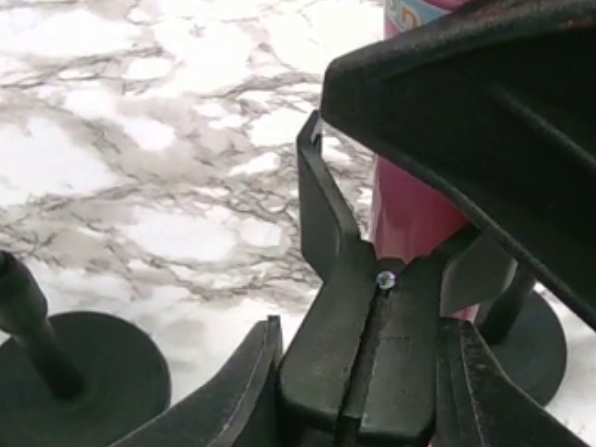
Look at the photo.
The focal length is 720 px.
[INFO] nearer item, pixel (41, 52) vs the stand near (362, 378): the stand near (362, 378)
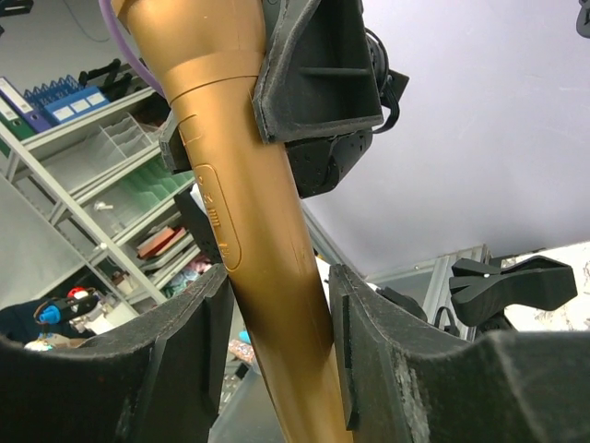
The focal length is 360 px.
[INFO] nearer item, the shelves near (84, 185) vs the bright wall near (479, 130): the bright wall
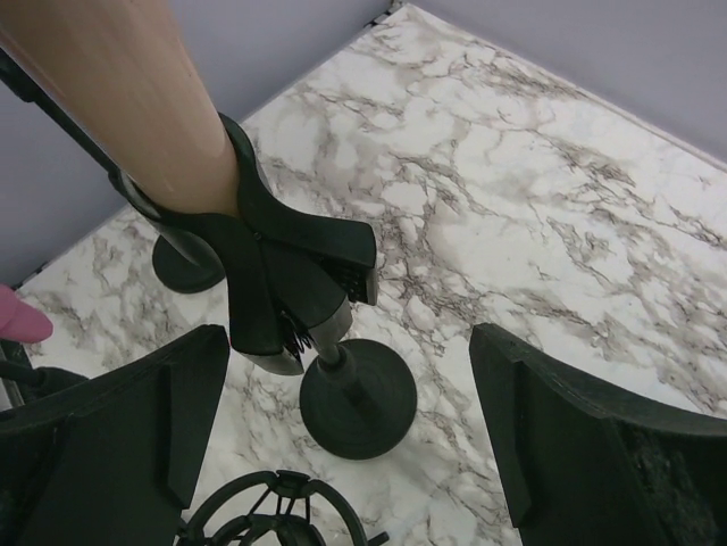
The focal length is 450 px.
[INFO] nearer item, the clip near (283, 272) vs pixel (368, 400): the clip near (283, 272)
